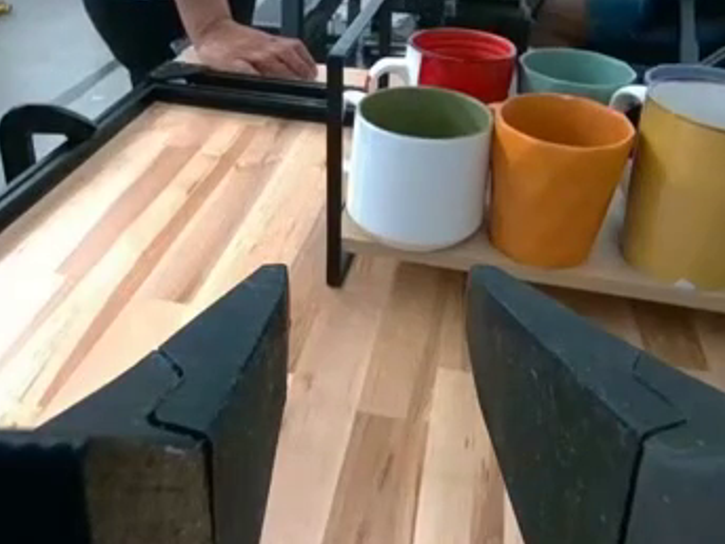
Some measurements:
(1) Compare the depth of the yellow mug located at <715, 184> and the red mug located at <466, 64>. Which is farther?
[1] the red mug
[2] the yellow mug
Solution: [1] the red mug
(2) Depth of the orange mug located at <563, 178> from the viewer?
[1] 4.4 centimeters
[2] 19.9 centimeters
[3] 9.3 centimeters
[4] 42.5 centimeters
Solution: [4] 42.5 centimeters
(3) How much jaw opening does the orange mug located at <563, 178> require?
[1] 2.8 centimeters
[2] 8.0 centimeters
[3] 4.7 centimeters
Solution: [2] 8.0 centimeters
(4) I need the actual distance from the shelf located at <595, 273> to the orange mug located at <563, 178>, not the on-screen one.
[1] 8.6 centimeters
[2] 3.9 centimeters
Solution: [1] 8.6 centimeters
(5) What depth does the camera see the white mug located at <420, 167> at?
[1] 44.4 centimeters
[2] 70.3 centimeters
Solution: [1] 44.4 centimeters
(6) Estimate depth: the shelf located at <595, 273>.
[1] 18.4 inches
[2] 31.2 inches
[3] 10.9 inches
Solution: [1] 18.4 inches
